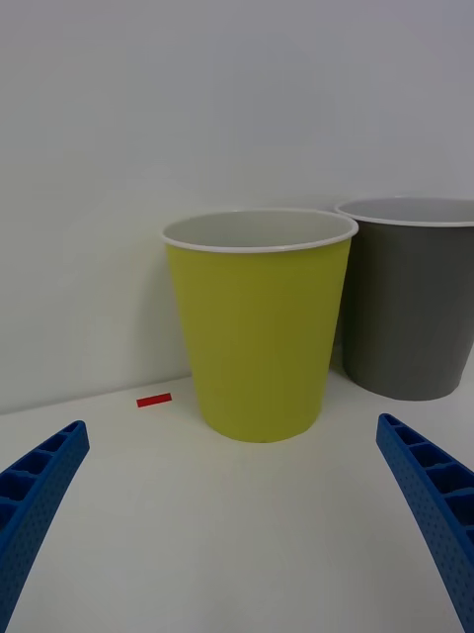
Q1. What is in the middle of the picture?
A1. It is a yellow-green cup-shaped container with a white rim.

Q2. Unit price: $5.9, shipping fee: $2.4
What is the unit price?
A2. The unit price is $5.9.

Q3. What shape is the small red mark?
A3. It is a thin, narrow rectangle.

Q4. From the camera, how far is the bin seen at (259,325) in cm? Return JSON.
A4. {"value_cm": 36.5}

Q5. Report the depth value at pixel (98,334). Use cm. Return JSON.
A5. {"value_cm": 51.0}

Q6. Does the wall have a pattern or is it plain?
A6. Plain, no pattern

